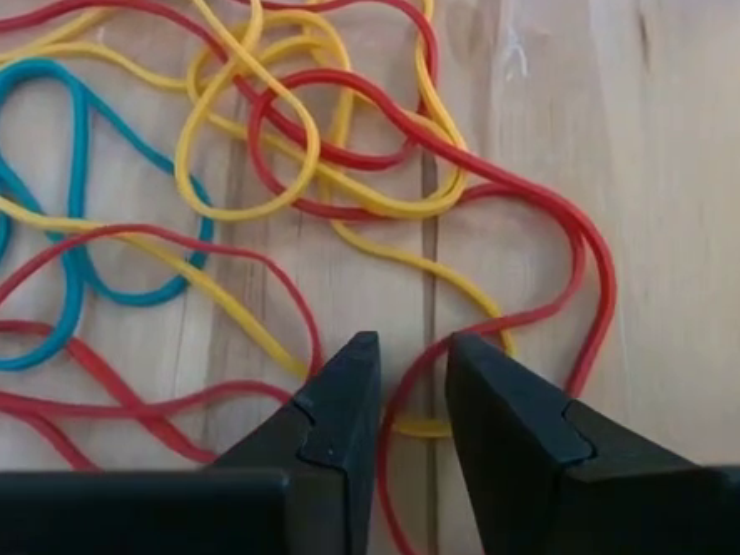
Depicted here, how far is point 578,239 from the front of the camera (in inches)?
4.52

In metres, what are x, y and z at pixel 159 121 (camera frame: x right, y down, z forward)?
(-0.049, -0.036, 0.125)

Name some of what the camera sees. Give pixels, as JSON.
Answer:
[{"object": "yellow strand", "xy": [415, 425]}, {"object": "red strand", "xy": [523, 318]}]

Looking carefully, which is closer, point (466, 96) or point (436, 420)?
point (436, 420)

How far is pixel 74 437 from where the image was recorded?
0.10m

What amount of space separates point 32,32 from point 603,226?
14.3 centimetres

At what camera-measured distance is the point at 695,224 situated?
119mm

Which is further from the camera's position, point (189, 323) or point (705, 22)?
point (705, 22)

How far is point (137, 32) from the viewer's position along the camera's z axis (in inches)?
5.20

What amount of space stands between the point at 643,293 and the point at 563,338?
20mm

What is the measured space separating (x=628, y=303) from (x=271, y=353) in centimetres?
7.4

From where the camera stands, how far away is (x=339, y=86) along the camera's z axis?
12.4cm

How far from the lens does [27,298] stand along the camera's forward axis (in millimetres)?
113

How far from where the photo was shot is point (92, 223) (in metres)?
0.11

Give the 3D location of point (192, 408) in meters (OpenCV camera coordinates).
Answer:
(-0.035, 0.026, 0.107)

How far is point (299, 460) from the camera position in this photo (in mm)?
60

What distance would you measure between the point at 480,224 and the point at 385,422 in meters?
0.05

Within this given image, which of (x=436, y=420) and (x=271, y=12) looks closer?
(x=436, y=420)
